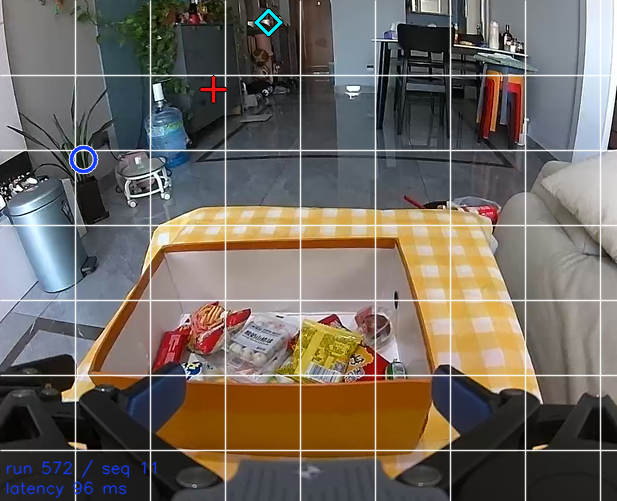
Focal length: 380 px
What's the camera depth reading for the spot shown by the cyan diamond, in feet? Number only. 15.3
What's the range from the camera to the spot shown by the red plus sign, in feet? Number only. 9.8
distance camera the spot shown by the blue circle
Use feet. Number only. 5.6
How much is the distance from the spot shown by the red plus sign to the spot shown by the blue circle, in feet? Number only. 5.2
